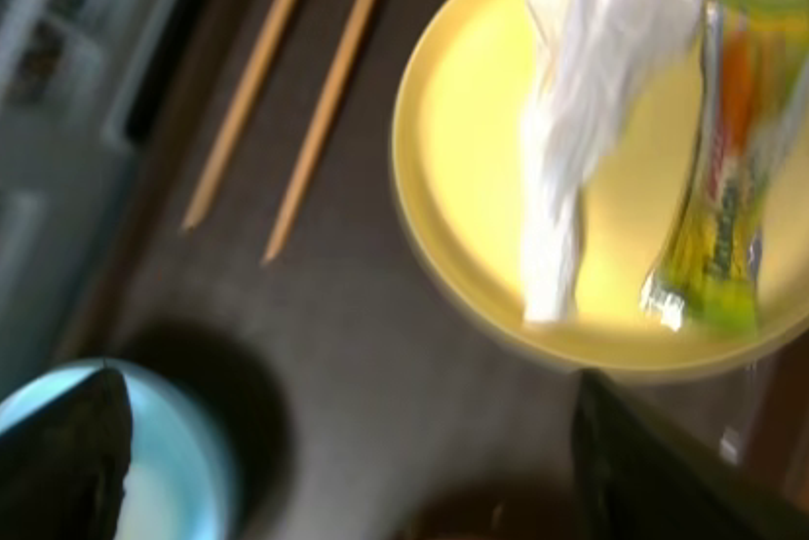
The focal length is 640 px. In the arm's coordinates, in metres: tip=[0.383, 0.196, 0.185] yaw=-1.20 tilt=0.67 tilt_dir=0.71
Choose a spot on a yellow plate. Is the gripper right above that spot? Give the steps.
Yellow plate: pixel (468, 71)
Where the gripper would land: (455, 357)
Gap right in the picture ≈ 0.009 m
Gap up in the picture ≈ 0.126 m
Picture right, in the arm's axes = (cos(yaw), sin(yaw)) = (cos(-1.20), sin(-1.20)) = (0.362, -0.932)
Picture up, in the arm's axes = (-sin(yaw), cos(yaw)) = (0.932, 0.362)
Move = gap right × picture right + gap up × picture up = 0.009 × (0.362, -0.932) + 0.126 × (0.932, 0.362) = (0.121, 0.037) m
Target = tip + move = (0.383, 0.196) + (0.121, 0.037) = (0.504, 0.233) m
Distance to move = √(0.121² + 0.037²) = 0.127 m
Lined up (within 0.02 m)? 0.127 ≥ 0.02, so no
